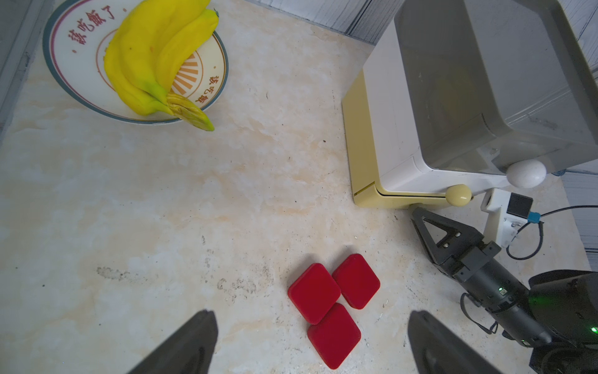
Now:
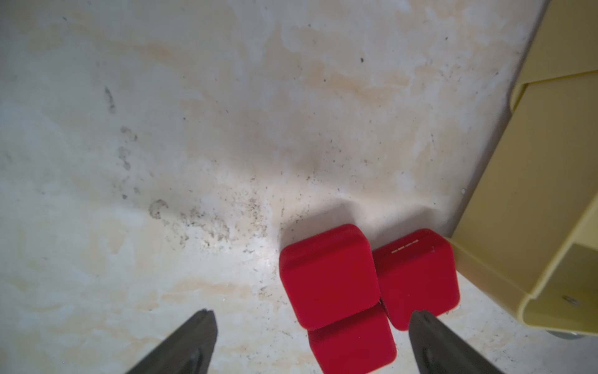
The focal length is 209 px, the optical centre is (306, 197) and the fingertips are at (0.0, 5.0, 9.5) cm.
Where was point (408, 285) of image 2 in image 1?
[351, 281]
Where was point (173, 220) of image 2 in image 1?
[228, 288]
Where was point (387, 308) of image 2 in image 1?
[346, 297]
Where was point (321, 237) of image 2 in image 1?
[301, 275]
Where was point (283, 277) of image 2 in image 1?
[292, 296]
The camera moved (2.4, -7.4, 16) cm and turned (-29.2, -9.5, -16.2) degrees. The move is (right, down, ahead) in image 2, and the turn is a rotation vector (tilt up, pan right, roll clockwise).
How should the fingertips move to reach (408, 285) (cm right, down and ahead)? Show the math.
In image 1: (351, 281)
Lens distortion: small
Corrected for the turn = (351, 281) rotated by (29.2, 9.5, 16.2) degrees = (374, 186)
Disparity in y = 186 - 285 = -99 px
Pixels from centre = 186 - 197 = -11 px
Depth = (focal length · move down - pixels from centre · move ahead) / disparity = (209 · (-7.4) - (-11) · 16) / (-99) = (-1546.6 - (-176)) / (-99) = -1370.6 / (-99) = 13.8 cm
Right of the camera ≈ 6.7 cm
Down from the camera ≈ 5.4 cm
Offset = (right, down, depth) - fingertips = (6.7, 5.4, 13.8) - (0.0, 5.0, 9.5) = (6.7, 0.4, 4.3) cm
Between the fingers? no
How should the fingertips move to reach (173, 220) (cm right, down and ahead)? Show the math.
In image 1: (228, 288)
Lens distortion: small
Corrected for the turn = (228, 288) rotated by (29.2, 9.5, 16.2) degrees = (264, 158)
Disparity in x = 264 - 173 = 91 px
Pixels from centre = 264 - 306 = -42 px
Depth = (focal length · move right - pixels from centre · move ahead) / disparity = (209 · 2.4 - (-42) · 16) / 91 = (501.6 - (-672)) / 91 = 1173.6 / 91 = 12.9 cm
Right of the camera = (x - centre x) · depth / focal length = (173 - 306) · 12.9 / 209 = -8.2 cm
Down from the camera = (y - centre y) · depth / focal length = (220 - 197) · 12.9 / 209 = 1.4 cm
Offset = (right, down, depth) - fingertips = (-8.2, 1.4, 12.9) - (0.0, 5.0, 9.5) = (-8.2, -3.6, 3.4) cm
Between the fingers? no
